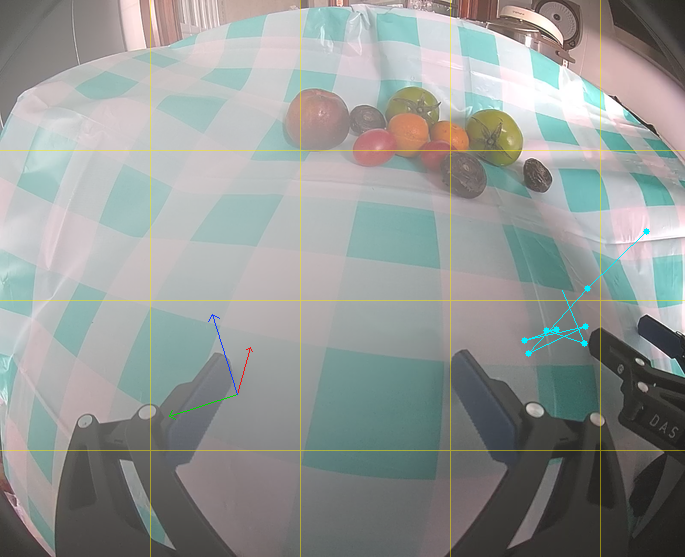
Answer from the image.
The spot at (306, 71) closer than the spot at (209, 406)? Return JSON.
{"result": false}

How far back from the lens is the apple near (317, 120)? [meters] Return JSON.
{"result_m": 0.201}

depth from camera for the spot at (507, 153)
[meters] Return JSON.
{"result_m": 0.201}

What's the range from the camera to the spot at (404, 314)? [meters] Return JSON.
{"result_m": 0.131}

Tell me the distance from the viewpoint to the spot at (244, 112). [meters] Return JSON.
{"result_m": 0.211}

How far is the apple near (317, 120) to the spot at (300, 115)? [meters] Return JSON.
{"result_m": 0.017}

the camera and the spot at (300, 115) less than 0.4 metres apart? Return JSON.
{"result": true}

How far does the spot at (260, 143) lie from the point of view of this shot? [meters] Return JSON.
{"result_m": 0.227}

